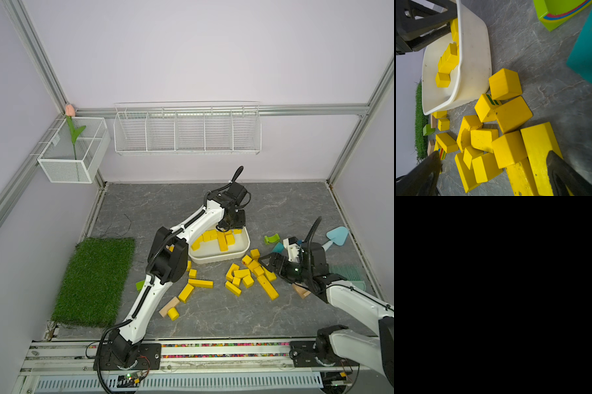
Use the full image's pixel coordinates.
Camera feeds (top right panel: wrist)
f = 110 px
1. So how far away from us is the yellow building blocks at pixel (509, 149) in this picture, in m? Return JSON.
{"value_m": 0.123}
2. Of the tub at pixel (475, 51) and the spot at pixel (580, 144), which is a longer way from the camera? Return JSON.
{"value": "tub at pixel (475, 51)"}
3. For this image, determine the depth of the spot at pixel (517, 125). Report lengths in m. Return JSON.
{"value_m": 0.133}
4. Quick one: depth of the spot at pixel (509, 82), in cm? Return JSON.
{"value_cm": 13.1}
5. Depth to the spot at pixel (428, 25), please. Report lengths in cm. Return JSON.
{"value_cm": 13.8}
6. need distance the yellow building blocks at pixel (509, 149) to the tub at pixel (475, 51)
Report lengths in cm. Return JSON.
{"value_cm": 12.7}
